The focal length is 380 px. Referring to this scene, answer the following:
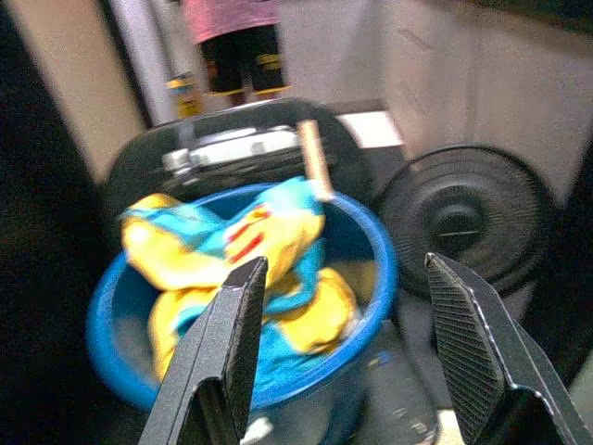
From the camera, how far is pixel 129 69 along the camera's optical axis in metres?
1.086

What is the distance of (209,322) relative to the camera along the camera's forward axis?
80 millimetres

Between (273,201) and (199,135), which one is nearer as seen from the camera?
(273,201)

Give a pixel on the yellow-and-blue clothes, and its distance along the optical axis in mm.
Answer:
(246,250), 417 mm

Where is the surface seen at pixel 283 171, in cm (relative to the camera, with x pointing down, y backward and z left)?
(-6.9, -51.1, 2.3)

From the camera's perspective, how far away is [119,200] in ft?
1.791

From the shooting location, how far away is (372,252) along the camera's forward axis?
412mm

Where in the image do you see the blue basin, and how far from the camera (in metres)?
(112, 357), 0.330 metres

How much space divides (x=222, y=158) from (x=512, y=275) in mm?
569

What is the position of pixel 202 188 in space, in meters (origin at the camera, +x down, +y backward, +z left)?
(-0.045, -0.501, 0.129)

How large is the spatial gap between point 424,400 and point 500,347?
0.546 meters

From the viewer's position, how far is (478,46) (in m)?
0.923

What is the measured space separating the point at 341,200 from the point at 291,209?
6.4cm

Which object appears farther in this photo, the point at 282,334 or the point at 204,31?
the point at 204,31

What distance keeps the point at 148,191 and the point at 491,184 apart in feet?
1.880

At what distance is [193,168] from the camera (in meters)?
0.513

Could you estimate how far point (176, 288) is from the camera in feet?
1.402

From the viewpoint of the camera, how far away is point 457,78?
1.065 m

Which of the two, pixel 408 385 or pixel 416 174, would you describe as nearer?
pixel 408 385
